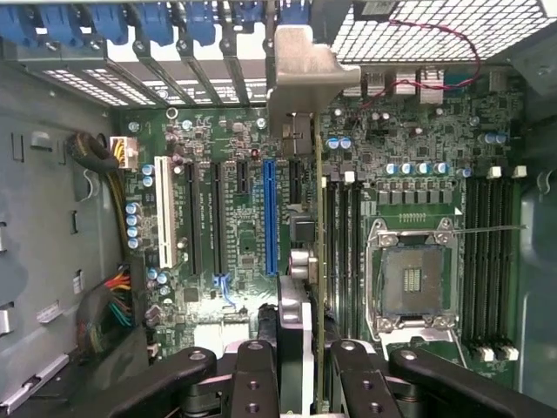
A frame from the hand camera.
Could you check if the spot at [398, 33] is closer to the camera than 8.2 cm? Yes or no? no
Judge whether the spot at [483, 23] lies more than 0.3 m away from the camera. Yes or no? no
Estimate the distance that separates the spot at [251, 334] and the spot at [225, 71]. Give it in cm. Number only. 20.0
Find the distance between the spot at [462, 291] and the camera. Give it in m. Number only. 0.285
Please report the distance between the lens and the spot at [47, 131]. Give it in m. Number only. 0.191
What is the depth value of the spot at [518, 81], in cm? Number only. 25.2
